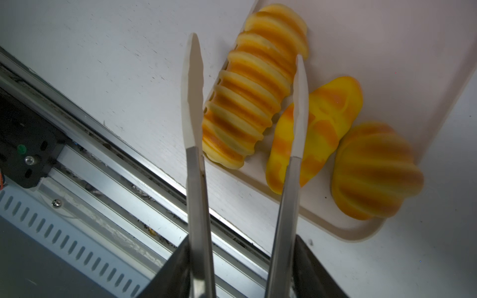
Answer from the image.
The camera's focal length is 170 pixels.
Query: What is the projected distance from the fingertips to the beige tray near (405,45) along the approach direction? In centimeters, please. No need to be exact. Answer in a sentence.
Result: Only counting the approach direction, the beige tray near (405,45) is forward of the fingertip plane by 14 cm.
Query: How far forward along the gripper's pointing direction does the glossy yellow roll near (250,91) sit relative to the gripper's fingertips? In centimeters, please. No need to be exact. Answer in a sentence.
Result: The forward offset of the glossy yellow roll near (250,91) from the gripper's fingertips along the gripper's pointing direction is 9 cm.
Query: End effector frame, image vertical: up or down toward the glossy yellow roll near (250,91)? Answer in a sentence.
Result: The gripper, to aim squarely at the glossy yellow roll near (250,91), must move in the image up.
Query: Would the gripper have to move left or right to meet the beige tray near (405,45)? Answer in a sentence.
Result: Compared with the jaws, the beige tray near (405,45) is off to the right.
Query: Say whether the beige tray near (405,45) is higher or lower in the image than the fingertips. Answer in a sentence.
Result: In the image, the beige tray near (405,45) appears higher than the fingertips.
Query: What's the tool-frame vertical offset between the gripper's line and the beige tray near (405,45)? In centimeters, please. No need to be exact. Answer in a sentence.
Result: For the arm to point straight at the beige tray near (405,45), its up/down shift in the gripper's own frame is 10 cm up.
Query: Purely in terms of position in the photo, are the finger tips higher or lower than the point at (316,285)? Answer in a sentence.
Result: In the photo, the finger tips appear higher than the point at (316,285).
